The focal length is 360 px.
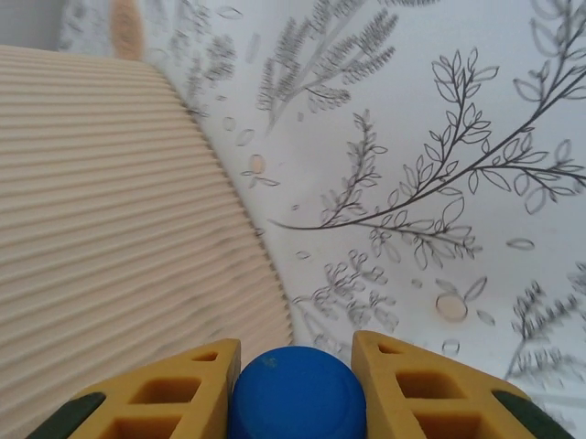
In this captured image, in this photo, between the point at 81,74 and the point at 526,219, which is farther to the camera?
the point at 81,74

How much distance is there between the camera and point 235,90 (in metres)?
0.147

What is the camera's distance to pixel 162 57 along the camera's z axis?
17.8 cm

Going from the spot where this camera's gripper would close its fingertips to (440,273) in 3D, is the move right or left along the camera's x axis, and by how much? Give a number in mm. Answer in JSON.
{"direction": "right", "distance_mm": 43}

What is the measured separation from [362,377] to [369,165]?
64mm

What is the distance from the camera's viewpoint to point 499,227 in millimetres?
91

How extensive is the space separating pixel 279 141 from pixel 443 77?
63 mm

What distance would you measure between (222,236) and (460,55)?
0.104m

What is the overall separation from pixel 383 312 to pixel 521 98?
3.01 inches

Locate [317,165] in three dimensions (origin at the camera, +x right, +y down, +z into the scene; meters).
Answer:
(0.010, -0.019, 0.128)

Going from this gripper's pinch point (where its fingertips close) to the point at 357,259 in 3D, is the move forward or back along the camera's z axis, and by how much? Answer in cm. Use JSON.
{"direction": "forward", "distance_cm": 3.3}

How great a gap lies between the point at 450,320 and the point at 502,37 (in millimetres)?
76

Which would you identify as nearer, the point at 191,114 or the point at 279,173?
the point at 279,173

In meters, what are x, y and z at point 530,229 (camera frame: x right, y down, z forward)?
(0.058, 0.002, 0.086)

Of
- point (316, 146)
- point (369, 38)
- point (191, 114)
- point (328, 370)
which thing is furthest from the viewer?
point (191, 114)

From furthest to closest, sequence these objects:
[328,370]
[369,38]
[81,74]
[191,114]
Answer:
[191,114] → [81,74] → [369,38] → [328,370]

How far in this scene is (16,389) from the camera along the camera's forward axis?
9.1cm

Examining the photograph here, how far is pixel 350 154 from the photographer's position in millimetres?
117

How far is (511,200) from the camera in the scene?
8.8cm

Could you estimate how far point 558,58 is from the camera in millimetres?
75

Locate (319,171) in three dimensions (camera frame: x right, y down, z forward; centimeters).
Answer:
(1.1, -1.7, 12.8)

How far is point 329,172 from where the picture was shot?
12.5 centimetres

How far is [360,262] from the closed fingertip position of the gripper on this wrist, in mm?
44

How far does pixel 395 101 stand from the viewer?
0.333ft

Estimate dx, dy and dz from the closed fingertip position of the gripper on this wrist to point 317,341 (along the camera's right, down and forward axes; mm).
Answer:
(10, 17, 60)

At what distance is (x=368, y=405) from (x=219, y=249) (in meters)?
0.092

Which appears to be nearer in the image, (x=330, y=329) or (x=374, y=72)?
(x=374, y=72)
